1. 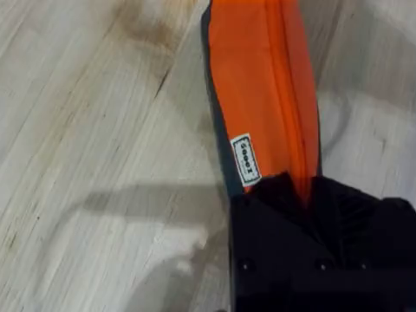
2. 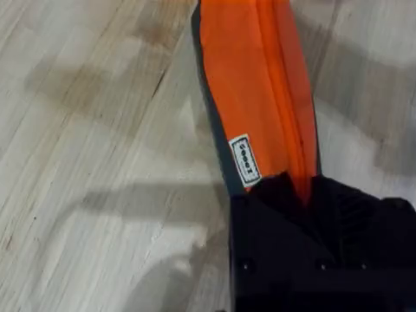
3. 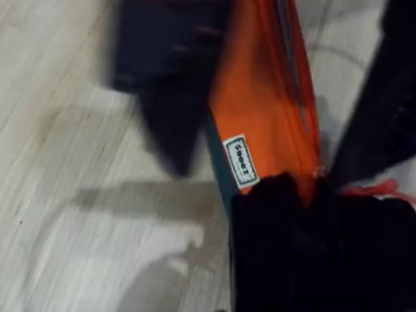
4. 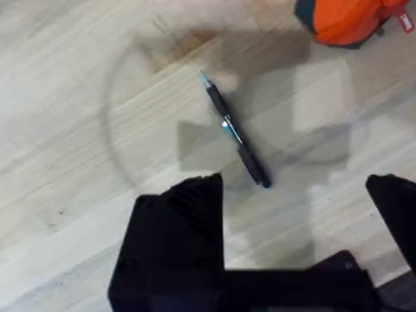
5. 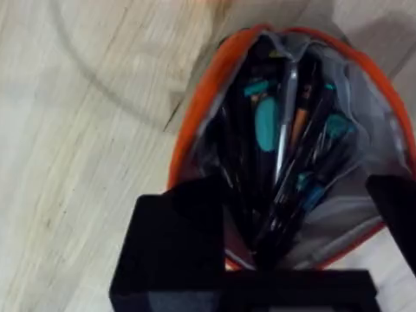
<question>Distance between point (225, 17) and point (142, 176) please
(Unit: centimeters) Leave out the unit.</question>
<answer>15.5</answer>
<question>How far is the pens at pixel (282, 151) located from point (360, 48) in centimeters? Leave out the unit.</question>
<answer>9.9</answer>
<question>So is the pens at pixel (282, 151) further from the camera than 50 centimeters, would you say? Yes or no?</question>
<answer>no</answer>
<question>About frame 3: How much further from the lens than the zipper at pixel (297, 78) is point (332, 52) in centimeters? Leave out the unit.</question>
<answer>11.6</answer>
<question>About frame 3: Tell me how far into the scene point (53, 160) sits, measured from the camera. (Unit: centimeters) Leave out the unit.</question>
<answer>26.3</answer>
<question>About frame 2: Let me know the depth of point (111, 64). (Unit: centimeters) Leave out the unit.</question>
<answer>28.9</answer>
